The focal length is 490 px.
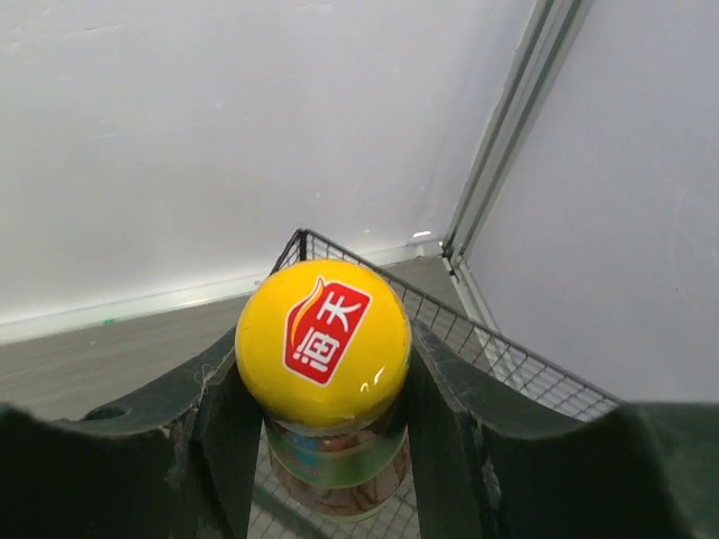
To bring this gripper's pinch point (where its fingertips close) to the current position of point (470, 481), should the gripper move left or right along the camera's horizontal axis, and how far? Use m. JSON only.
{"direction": "right", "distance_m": 0.023}

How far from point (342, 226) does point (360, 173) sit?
0.09 m

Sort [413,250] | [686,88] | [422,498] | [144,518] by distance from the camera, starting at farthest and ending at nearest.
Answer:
[413,250] → [686,88] → [422,498] → [144,518]

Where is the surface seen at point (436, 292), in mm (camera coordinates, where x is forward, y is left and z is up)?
(626, -98, -29)

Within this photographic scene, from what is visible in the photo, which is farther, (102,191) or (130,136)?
(102,191)

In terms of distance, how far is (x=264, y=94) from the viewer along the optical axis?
0.41 meters

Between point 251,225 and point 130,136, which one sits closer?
point 130,136

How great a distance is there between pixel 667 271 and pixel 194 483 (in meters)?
0.40

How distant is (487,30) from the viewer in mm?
429

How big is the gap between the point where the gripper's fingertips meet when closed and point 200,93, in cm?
32.0

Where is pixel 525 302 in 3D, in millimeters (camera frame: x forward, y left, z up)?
(573, -193, -39)

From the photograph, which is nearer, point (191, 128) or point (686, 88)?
point (686, 88)

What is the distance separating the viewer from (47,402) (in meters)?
0.50

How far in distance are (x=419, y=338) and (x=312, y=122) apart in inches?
14.66

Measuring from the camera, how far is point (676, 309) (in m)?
0.38

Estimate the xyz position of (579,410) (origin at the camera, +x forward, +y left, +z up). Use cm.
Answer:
(49.8, -22.3, -14.3)

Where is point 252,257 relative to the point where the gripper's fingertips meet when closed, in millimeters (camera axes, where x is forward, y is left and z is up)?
(442, 124, 32)

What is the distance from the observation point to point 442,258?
2.188 feet

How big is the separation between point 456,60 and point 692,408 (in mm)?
461

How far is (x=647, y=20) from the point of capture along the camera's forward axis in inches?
13.97

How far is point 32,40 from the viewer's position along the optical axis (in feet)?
1.07

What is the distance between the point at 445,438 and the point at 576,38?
1.453 feet

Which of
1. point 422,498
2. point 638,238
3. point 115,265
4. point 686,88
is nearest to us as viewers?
point 422,498

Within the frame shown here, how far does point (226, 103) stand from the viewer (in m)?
0.41

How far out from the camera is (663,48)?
0.35 m

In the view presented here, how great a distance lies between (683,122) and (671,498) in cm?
39.2

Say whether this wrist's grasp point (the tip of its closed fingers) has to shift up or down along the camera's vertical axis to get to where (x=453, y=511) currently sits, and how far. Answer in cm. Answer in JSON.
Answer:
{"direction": "down", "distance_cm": 2.2}
